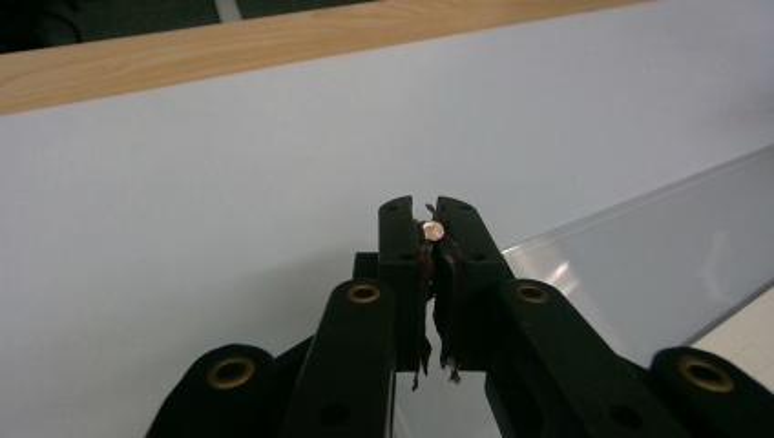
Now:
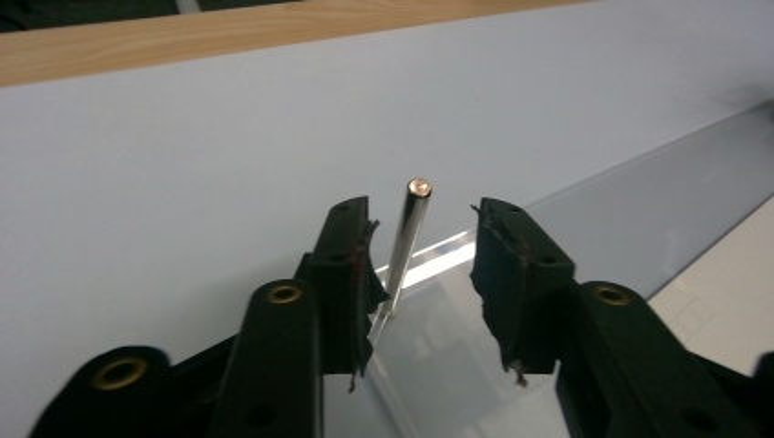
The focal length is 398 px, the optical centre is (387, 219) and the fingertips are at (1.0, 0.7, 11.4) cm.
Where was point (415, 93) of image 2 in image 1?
[443, 106]
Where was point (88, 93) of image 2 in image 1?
[111, 115]
